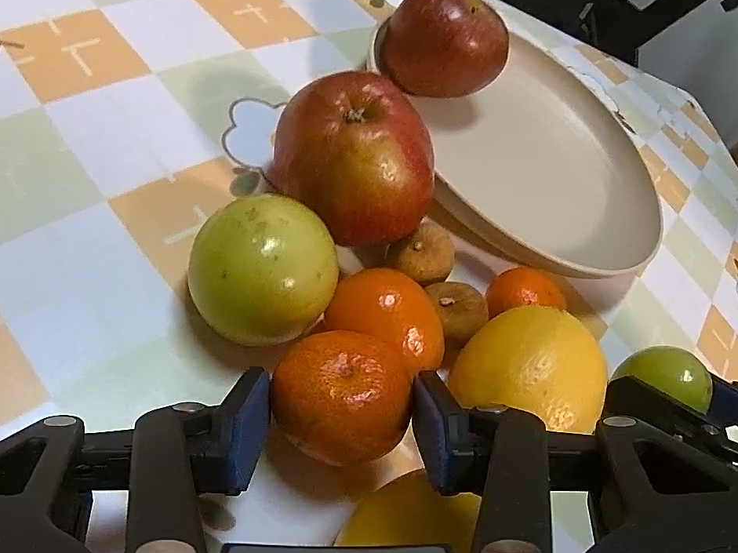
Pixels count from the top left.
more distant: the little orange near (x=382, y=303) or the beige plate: The beige plate.
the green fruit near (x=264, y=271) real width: 46 mm.
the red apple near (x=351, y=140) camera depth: 189 mm.
